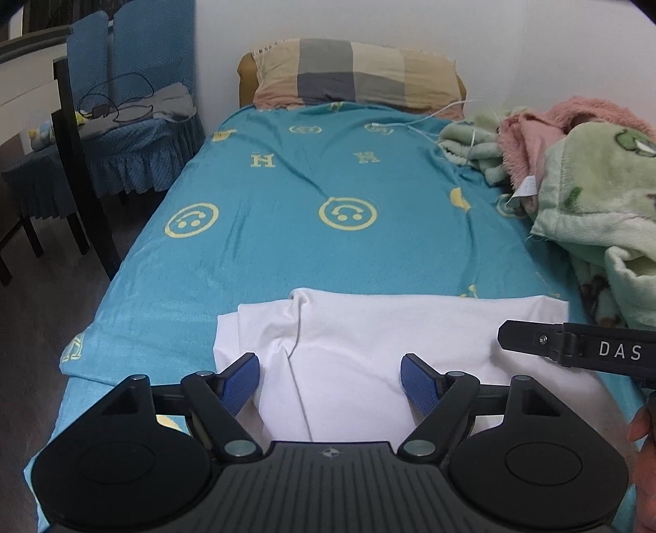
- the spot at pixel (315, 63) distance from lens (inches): 29.8
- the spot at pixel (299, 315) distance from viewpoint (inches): 7.1
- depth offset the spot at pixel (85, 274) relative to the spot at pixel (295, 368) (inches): 25.6
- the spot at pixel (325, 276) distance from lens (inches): 11.6
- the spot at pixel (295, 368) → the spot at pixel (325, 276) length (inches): 5.7
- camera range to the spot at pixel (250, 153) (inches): 20.1
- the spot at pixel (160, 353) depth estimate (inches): 8.5
